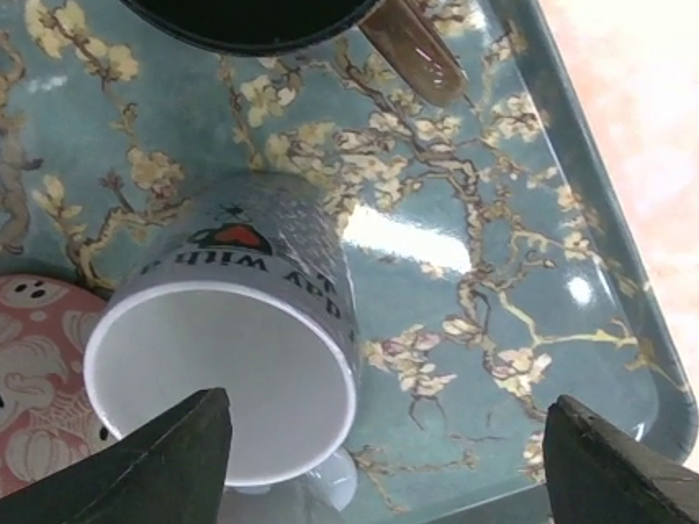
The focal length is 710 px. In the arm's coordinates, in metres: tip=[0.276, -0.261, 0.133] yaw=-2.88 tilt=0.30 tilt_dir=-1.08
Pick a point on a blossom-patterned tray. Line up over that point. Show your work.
Blossom-patterned tray: pixel (495, 257)
Where the gripper would land: (403, 201)
Offset right in the image ≈ 0.033 m
Offset up in the image ≈ -0.022 m
Image right, in the arm's axes = (cos(yaw), sin(yaw)) = (cos(-2.88), sin(-2.88)) = (-0.966, -0.259)
Image up, in the arm's axes = (-sin(yaw), cos(yaw)) = (0.259, -0.966)
Move = offset right × image right + offset up × image up = 0.033 × (-0.966, -0.259) + (-0.022) × (0.259, -0.966) = (-0.038, 0.013) m
New position = tip + move = (0.276, -0.261) + (-0.038, 0.013) = (0.238, -0.248) m
Length of the move = √((-0.038)² + 0.013²) = 0.040 m
Lined up already (within 0.02 m)? 0.040 ≥ 0.02, so no
